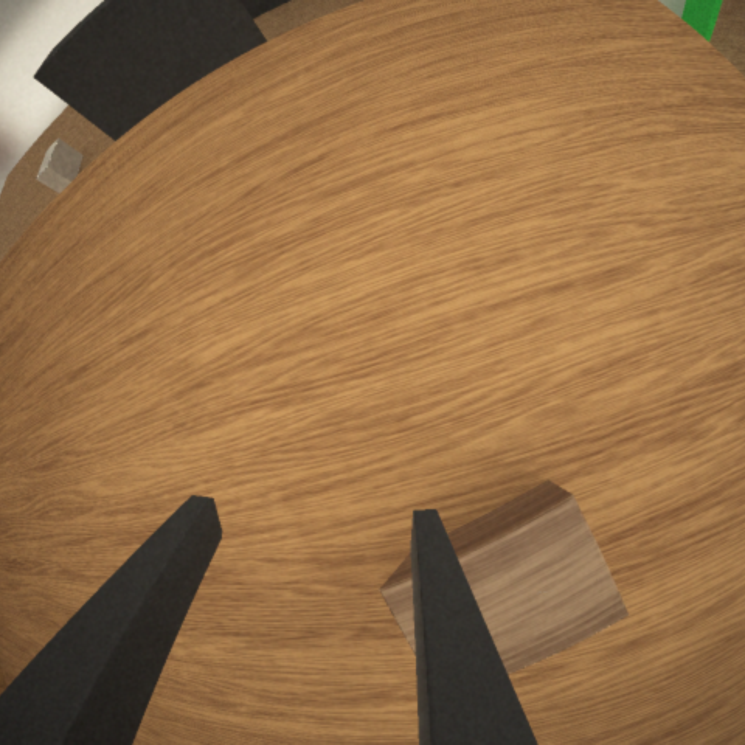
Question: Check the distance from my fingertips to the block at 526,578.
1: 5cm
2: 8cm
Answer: 2

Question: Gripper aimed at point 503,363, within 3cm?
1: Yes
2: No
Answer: 2

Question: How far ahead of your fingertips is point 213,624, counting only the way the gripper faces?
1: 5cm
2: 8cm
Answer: 2

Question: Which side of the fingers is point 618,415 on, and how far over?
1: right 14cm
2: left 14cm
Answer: 1

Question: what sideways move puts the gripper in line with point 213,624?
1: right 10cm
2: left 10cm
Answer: 2

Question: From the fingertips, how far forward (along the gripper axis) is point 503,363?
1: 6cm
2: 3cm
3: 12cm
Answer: 3

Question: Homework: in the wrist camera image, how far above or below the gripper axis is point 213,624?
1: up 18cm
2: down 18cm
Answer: 2

